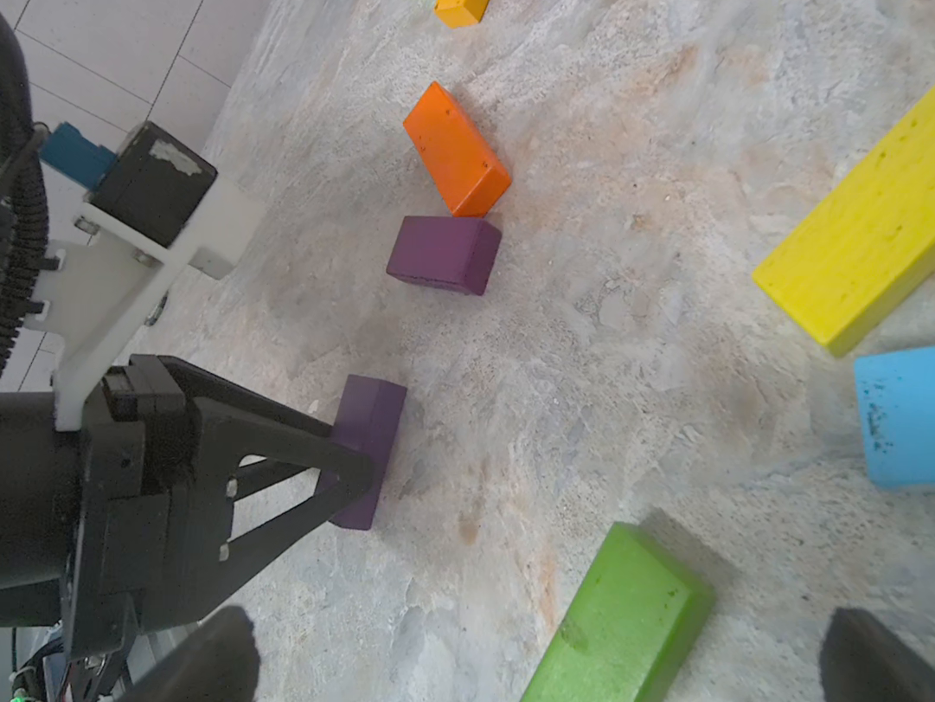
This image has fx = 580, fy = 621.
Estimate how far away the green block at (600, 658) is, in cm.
15.3
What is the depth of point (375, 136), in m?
0.38
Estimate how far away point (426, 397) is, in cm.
26.2
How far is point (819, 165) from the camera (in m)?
0.18
